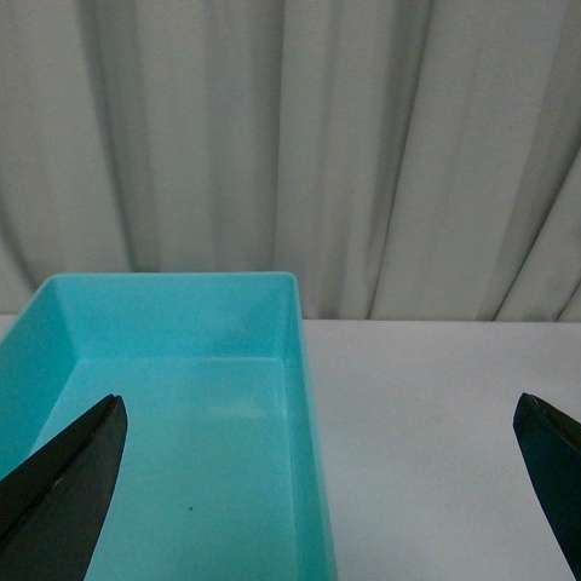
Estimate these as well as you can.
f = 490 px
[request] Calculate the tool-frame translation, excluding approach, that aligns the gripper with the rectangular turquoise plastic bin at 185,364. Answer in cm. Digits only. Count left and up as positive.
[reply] (+9.6, -24.7)
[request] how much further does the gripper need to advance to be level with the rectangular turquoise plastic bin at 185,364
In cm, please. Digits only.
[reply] 32.8
